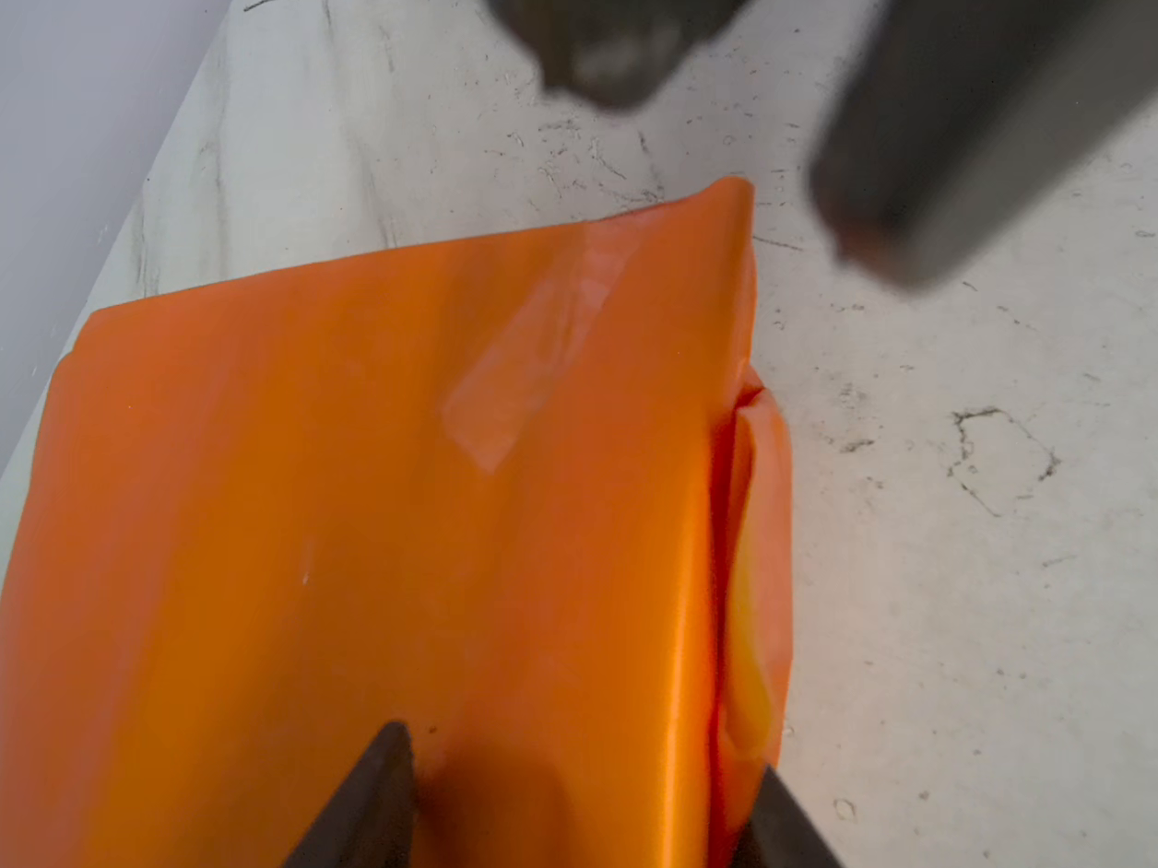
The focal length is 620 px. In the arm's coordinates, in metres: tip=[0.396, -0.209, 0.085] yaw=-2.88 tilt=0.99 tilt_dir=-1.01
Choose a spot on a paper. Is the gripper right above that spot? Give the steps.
Paper: pixel (369, 534)
Spot straight below the gripper: (569, 763)
Error right in the image ≈ -0.036 m
Error up in the image ≈ 0.036 m
Image right, in the arm's axes = (cos(yaw), sin(yaw)) = (cos(-2.88), sin(-2.88)) = (-0.966, -0.259)
Image up, in the arm's axes = (-sin(yaw), cos(yaw)) = (0.259, -0.966)
Move = error right × image right + error up × image up = -0.036 × (-0.966, -0.259) + 0.036 × (0.259, -0.966) = (0.044, -0.025) m
New position = tip + move = (0.396, -0.209) + (0.044, -0.025) = (0.440, -0.234) m
Distance to move = √(0.044² + (-0.025)²) = 0.051 m
Lined up (within 0.02 m)? 0.051 ≥ 0.02, so no
